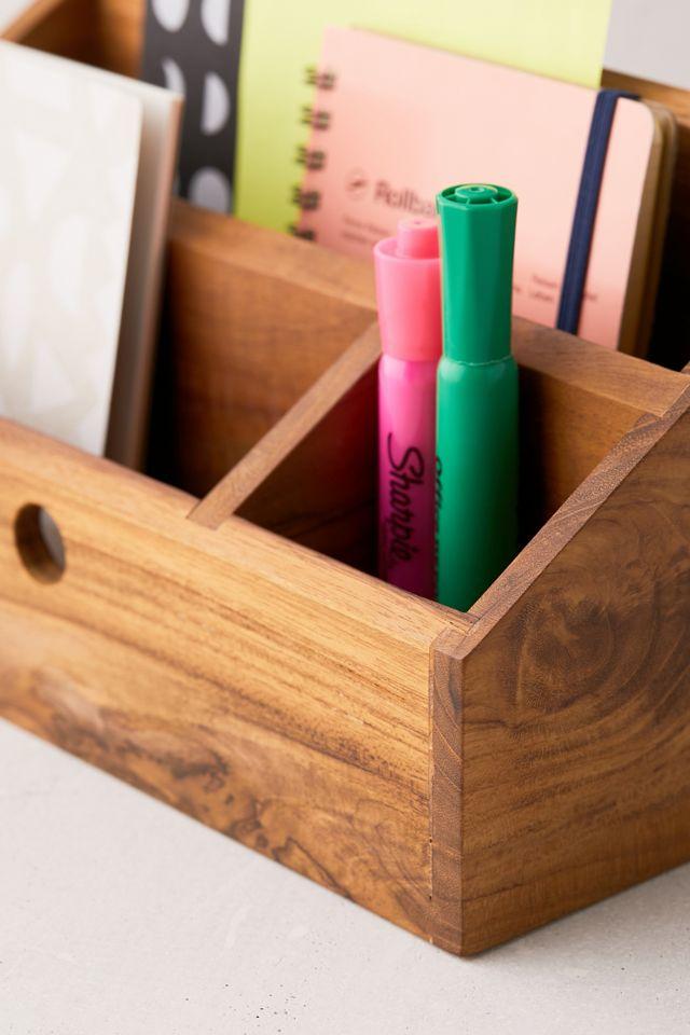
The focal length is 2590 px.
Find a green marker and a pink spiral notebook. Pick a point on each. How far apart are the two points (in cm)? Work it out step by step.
Green marker: at (475, 394), depth: about 68.4 cm
Pink spiral notebook: at (483, 138), depth: about 75.1 cm
Gap in the image plane: about 7.7 cm
Depth gap = 75.1 - 68.4 = 6.7 cm
Total distance = sqrt(gap in the image plane^2 + depth gap^2) = sqrt(7.7^2 + 6.7^2) = 10.2 cm
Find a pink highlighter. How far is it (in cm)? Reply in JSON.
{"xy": [406, 402], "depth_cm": 70.7}
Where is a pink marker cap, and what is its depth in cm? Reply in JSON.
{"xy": [410, 291], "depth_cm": 69.1}
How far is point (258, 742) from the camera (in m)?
0.705
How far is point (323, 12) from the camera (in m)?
0.795
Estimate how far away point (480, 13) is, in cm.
76.0
